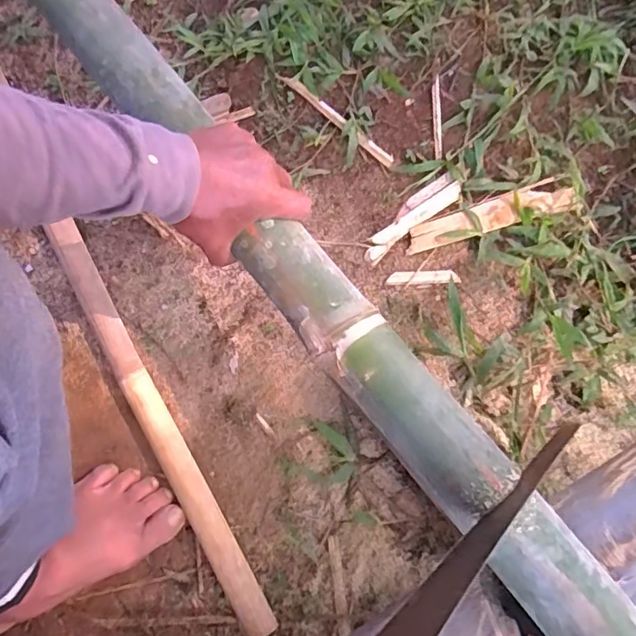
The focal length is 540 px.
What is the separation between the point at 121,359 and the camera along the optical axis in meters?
0.562

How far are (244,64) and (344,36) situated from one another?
5.27 inches

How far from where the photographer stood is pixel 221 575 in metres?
0.529

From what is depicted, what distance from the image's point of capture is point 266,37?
2.180 ft

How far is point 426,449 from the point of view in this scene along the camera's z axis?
16.56 inches

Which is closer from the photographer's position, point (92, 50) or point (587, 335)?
point (92, 50)

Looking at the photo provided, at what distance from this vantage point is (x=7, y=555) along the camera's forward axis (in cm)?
37.9

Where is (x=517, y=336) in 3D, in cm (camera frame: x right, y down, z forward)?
(22.8, 2.0, 64.6)

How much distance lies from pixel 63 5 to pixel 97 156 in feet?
0.787

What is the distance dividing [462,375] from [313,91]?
38.7 centimetres

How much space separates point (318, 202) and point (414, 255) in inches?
5.22

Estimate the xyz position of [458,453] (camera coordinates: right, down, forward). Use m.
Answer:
(0.105, 0.102, 0.421)

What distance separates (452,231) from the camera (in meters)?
0.659

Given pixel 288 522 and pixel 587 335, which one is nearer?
pixel 288 522

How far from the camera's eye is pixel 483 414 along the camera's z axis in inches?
24.22

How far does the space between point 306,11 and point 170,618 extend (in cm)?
71.9

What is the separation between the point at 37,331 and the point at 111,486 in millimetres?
298

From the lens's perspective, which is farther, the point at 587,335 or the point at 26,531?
the point at 587,335

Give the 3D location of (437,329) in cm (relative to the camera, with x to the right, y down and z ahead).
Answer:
(13.6, 1.3, 63.5)

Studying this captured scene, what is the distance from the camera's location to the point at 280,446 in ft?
1.921

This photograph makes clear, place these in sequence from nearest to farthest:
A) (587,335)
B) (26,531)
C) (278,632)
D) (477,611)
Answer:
(26,531) → (477,611) → (278,632) → (587,335)

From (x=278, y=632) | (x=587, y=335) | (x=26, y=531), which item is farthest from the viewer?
(x=587, y=335)

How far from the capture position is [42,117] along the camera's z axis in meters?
0.319
